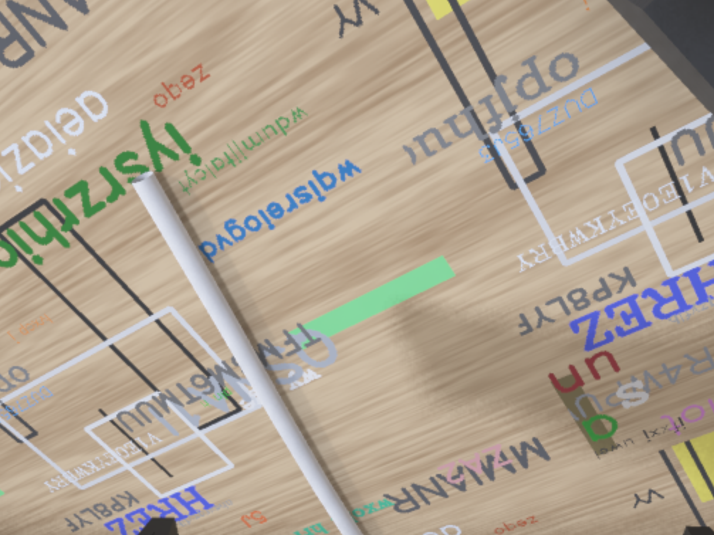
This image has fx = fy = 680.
> Estimate depth: the spot at (629, 398). (Unit: centimetres) No need to be exact. Answer in JSON.
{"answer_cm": 23}
> Does the gap between the lens and the spot at (254, 165) exceed 9 centimeters? Answer in JSON.
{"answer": true}
> The spot at (83, 9) or the spot at (562, 250): which one is farther away from the camera? Answer in JSON.
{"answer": "spot at (562, 250)"}
> depth of the spot at (677, 159)
(Unit: centimetres) No need to be exact. Answer in JSON.
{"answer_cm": 19}
> Quick sanity check: the spot at (489, 145) more than 41 centimeters out from the camera? Answer in JSON.
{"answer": false}
> What's the straight distance from the spot at (83, 9) over to the spot at (39, 6), in centimetres? No need to be exact. Answer in JSON.
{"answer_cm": 1}
> What depth does the camera see the spot at (39, 6) at, in centimetres? No need to be exact. Answer in JSON.
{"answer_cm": 17}
